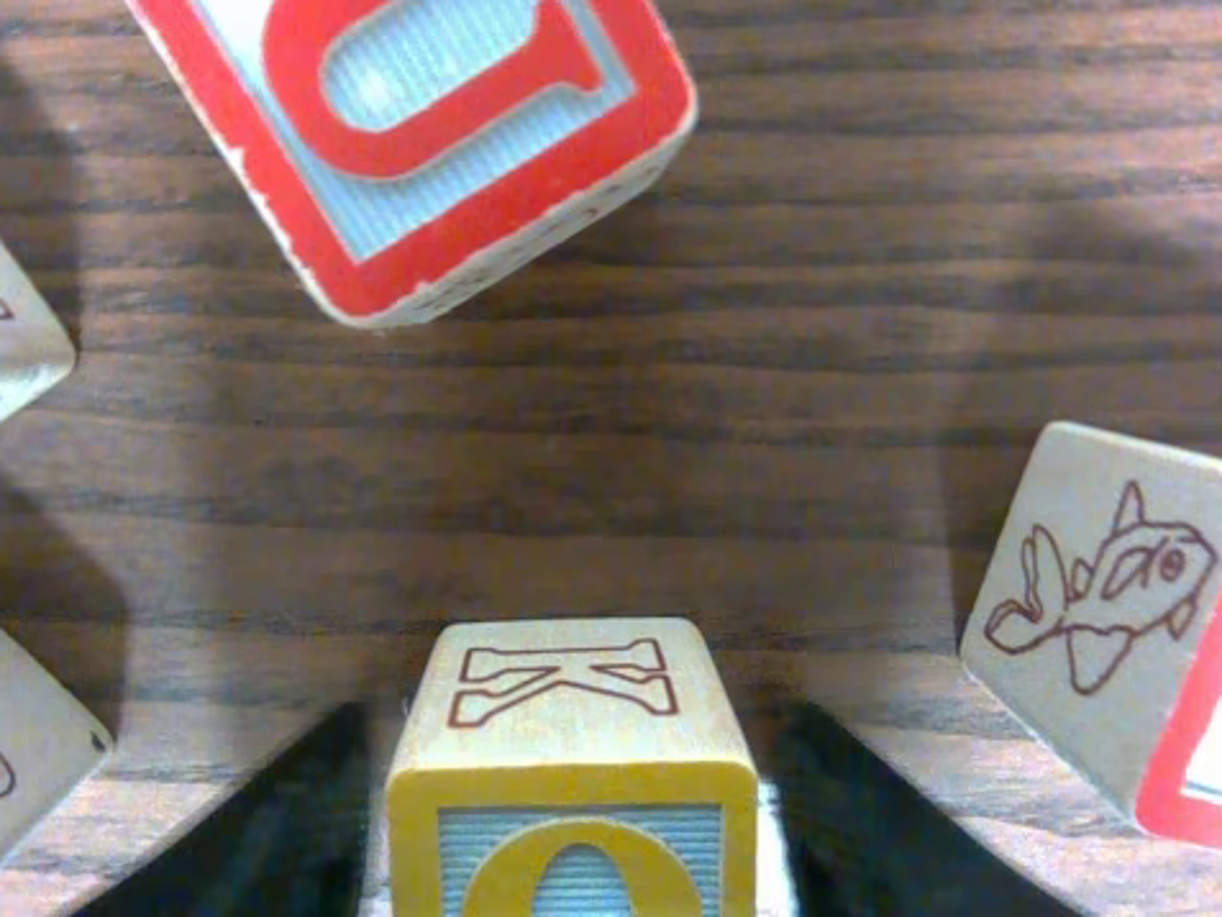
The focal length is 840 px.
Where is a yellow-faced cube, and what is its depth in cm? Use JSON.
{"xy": [570, 792], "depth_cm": 6.5}
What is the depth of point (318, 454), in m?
0.090
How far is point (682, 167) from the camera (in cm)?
8.5
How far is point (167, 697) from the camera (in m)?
0.096
